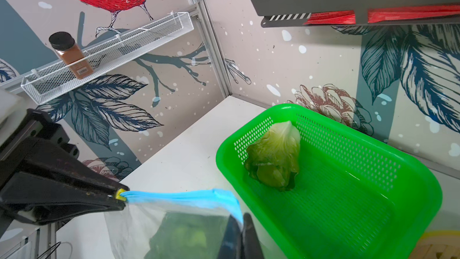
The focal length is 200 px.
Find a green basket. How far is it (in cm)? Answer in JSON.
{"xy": [346, 225], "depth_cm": 37.7}
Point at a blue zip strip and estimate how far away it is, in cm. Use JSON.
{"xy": [145, 197], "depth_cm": 18.7}
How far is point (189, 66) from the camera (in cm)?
79.9
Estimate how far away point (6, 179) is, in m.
0.144
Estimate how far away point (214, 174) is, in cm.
56.8
